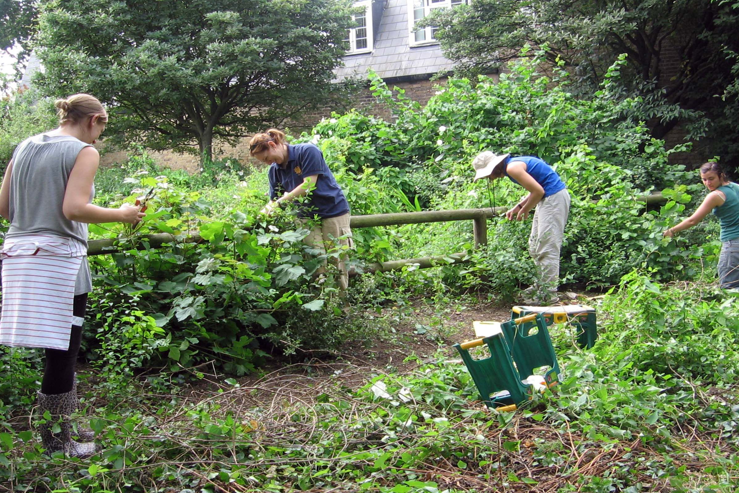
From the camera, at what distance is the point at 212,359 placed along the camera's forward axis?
461 cm

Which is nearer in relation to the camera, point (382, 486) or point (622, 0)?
point (382, 486)

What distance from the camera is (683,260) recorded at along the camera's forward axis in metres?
7.64

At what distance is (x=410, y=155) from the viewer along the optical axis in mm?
11747

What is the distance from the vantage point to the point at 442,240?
25.2ft

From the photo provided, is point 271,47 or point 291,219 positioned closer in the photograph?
point 291,219

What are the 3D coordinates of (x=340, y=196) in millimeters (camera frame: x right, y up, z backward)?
(-245, 424, -5751)

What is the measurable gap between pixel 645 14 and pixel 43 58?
15.6 meters

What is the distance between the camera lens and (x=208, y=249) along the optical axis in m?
4.71

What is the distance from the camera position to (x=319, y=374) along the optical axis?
456 centimetres

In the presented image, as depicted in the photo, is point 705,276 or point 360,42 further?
point 360,42

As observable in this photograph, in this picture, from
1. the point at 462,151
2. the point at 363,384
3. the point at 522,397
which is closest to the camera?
the point at 522,397

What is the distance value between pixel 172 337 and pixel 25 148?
5.78 feet

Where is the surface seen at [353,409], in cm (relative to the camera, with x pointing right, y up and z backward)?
(-9, -88, -362)

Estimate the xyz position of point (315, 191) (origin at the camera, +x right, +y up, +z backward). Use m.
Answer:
(-0.45, 0.46, -5.65)

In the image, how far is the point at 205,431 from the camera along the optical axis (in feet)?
10.5

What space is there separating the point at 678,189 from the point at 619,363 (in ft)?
15.2

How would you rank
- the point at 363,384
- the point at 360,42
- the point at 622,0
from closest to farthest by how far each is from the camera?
the point at 363,384, the point at 622,0, the point at 360,42

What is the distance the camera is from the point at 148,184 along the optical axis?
476 cm

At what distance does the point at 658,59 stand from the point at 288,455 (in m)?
15.3

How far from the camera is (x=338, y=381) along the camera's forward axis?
434cm

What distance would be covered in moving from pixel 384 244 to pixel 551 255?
1716 millimetres

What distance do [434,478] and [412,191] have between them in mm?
8249
